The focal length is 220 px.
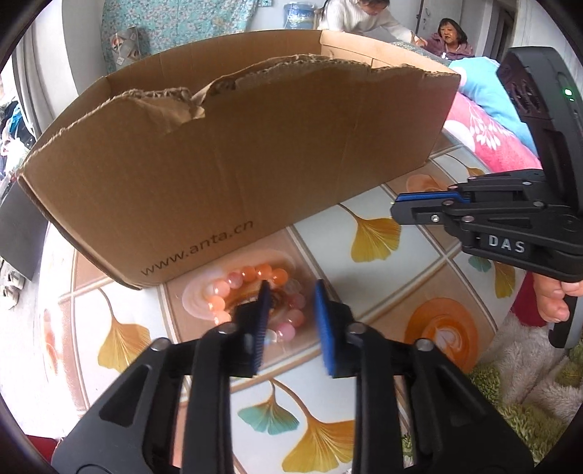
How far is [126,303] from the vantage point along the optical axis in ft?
0.382

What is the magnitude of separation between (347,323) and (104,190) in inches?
4.34

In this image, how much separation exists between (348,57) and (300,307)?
0.294 metres

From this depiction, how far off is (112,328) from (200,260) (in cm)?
8.6

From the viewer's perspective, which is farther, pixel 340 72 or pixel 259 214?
pixel 259 214

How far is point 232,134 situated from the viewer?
0.079m

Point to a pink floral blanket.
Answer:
(484, 134)

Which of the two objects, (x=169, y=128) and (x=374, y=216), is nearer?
(x=169, y=128)

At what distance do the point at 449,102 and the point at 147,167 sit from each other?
0.737 feet

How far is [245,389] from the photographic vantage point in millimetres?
95

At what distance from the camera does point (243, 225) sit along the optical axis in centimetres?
12.9

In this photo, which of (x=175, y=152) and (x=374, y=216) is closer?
(x=175, y=152)

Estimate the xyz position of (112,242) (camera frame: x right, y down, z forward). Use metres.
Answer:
(-0.087, 0.005, 0.081)

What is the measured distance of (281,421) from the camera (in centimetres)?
8.5

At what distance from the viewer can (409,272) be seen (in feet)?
0.449

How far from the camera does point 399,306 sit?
124 millimetres

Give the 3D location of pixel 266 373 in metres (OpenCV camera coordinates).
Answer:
(-0.014, 0.075, 0.101)

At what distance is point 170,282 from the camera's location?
12.9 cm
